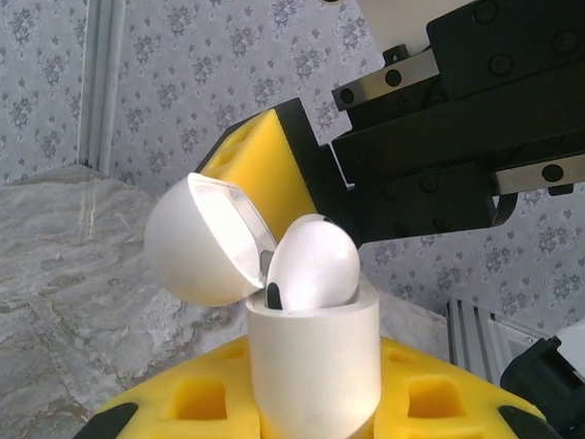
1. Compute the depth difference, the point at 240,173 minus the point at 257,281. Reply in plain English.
Just about 5.5 cm.
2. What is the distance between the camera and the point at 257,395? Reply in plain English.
It's 6.1 cm away.
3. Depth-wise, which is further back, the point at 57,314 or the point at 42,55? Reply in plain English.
The point at 42,55 is further.
